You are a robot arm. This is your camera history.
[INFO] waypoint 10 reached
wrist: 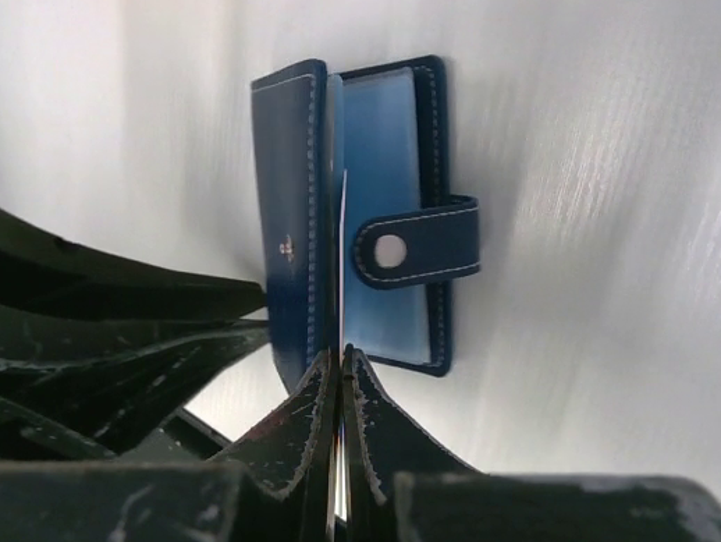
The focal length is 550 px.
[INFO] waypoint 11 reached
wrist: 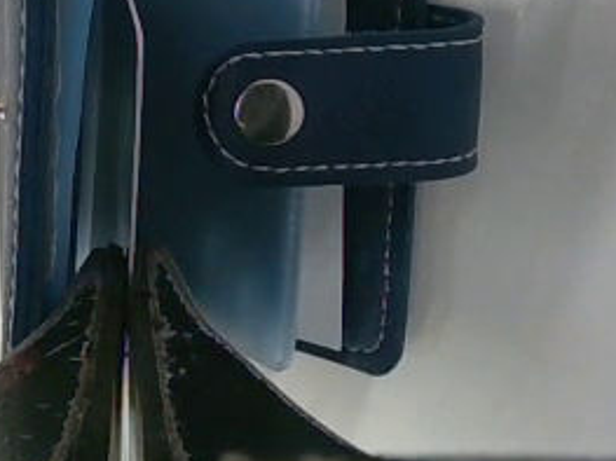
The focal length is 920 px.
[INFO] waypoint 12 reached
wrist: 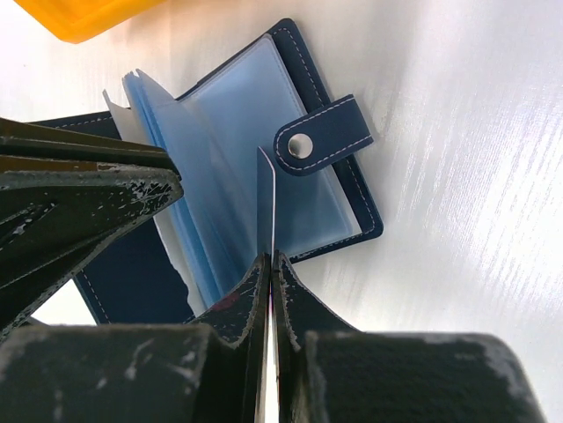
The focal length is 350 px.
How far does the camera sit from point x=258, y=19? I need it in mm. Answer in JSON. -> {"answer_mm": 157}
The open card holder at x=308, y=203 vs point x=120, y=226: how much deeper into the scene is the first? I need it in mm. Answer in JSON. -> {"answer_mm": 54}
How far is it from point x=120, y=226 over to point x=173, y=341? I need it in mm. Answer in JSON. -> {"answer_mm": 84}
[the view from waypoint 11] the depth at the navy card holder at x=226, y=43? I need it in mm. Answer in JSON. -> {"answer_mm": 132}
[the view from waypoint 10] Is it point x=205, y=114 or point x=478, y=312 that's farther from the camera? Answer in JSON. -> {"answer": "point x=205, y=114"}
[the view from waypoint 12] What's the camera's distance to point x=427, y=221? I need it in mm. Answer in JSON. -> {"answer_mm": 150}
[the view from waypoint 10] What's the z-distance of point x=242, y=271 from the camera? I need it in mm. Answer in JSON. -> {"answer_mm": 244}
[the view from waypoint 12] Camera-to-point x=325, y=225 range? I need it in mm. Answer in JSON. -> {"answer_mm": 161}
